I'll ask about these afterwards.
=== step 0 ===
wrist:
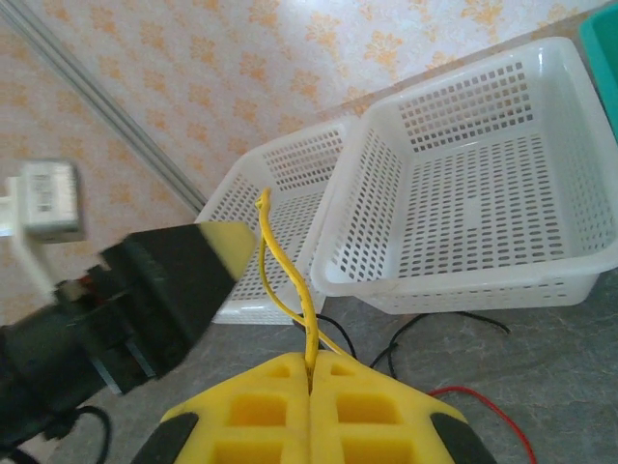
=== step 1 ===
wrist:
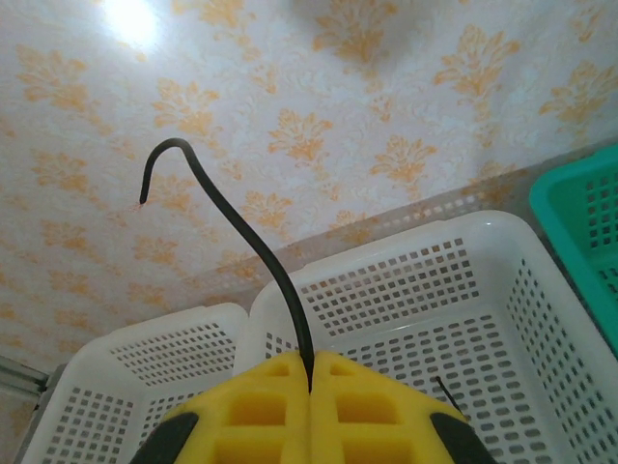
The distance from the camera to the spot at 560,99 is two hundred ninety-three millimetres.
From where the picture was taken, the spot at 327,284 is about three hundred seventy-eight millimetres away.
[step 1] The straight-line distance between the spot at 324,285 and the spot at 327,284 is three millimetres.
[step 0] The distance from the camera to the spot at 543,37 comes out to four hundred eighty-one millimetres.
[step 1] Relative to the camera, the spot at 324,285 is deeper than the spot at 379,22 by one hundred twenty-seven millimetres.
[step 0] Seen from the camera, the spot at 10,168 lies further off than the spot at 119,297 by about four hundred eighty-one millimetres.
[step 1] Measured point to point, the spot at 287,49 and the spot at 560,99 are two hundred sixteen millimetres apart.
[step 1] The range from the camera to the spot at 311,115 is three hundred three millimetres.
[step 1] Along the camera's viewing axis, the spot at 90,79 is two hundred seventy-eight millimetres out.
